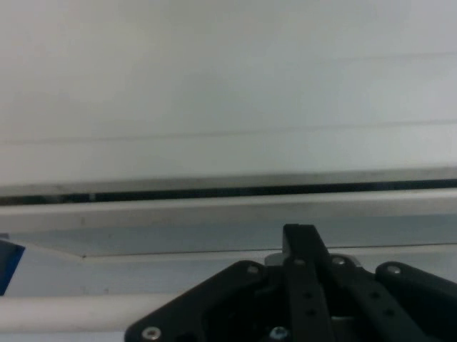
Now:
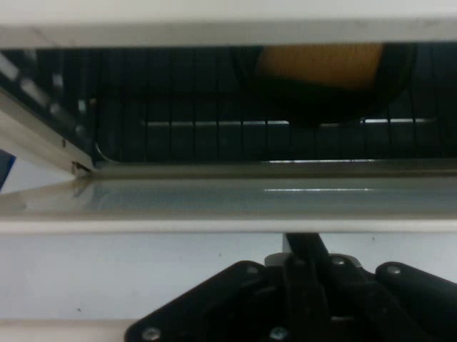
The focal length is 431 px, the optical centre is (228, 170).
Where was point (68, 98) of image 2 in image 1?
hidden
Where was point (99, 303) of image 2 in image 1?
out of view
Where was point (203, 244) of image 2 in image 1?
hidden
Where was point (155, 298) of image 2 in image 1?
out of view
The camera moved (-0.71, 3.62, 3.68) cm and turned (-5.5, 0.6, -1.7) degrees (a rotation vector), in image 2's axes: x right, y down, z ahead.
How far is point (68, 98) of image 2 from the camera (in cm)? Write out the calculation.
In image 1: hidden, so can't triangulate
Depth ≈ 35.0 cm
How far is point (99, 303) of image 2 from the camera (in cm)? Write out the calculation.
In image 1: out of view, so can't triangulate
Depth ≈ 42.8 cm
